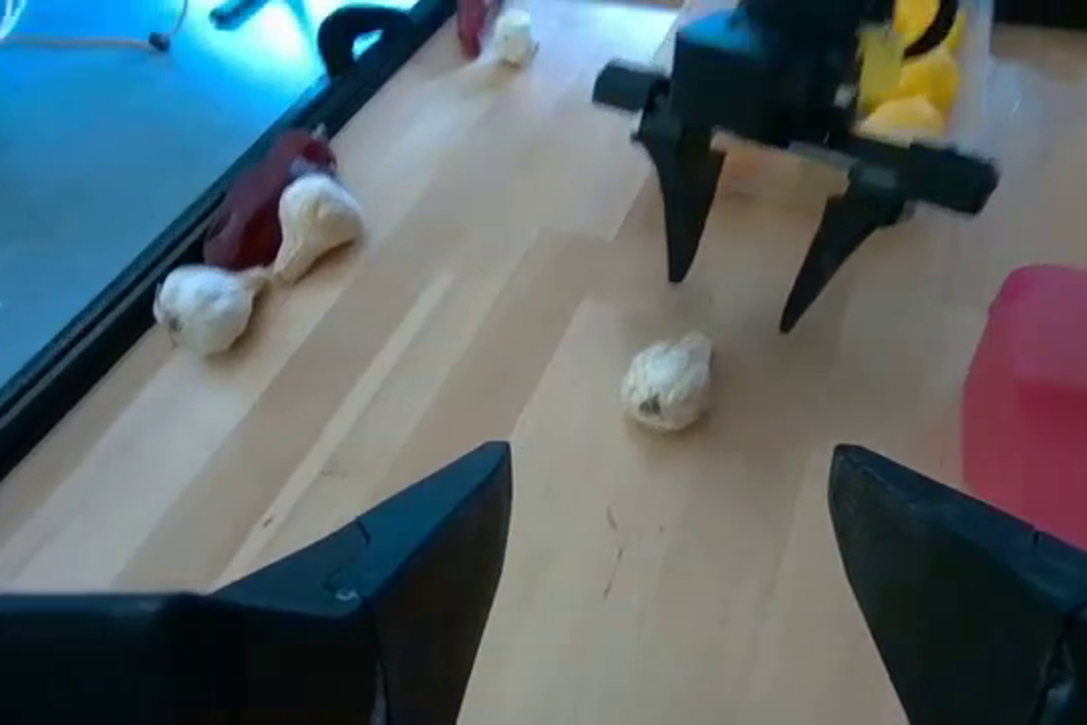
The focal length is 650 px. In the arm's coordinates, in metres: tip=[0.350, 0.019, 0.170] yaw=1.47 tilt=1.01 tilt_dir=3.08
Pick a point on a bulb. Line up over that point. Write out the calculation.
Bulb: pixel (667, 379)
Going straight down, the gripper lands at: (666, 701)
Gap right in the picture ≈ 0.007 m
Gap up in the picture ≈ 0.124 m
Picture right, in the arm's axes = (cos(yaw), sin(yaw)) = (cos(1.47), sin(1.47)) = (0.101, 0.995)
Picture up, in the arm's axes = (-sin(yaw), cos(yaw)) = (-0.995, 0.101)
Move = gap right · picture right + gap up · picture up = 0.007 · (0.101, 0.995) + 0.124 · (-0.995, 0.101) = (-0.123, 0.019) m
New position = tip + move = (0.350, 0.019) + (-0.123, 0.019) = (0.227, 0.038) m
Distance to move = √((-0.123)² + 0.019²) = 0.124 m
Lined up before the move (within 0.02 m)? 0.124 ≥ 0.02, so no
